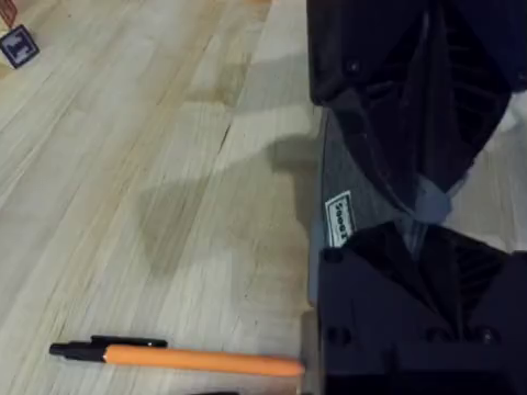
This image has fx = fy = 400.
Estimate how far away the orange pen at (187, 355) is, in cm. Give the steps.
Actual size ≈ 14.2 cm
Edge pixels: (52, 345), (299, 364)
Apparent size = √((299 - 52)² + (364 - 345)²) = 248 px
Distance = focal length × actual size / apparent size = 400 × 14.2 / 248 = 22.9 cm
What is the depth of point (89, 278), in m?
0.258
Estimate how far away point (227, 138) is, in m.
0.323
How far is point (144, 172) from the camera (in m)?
0.303
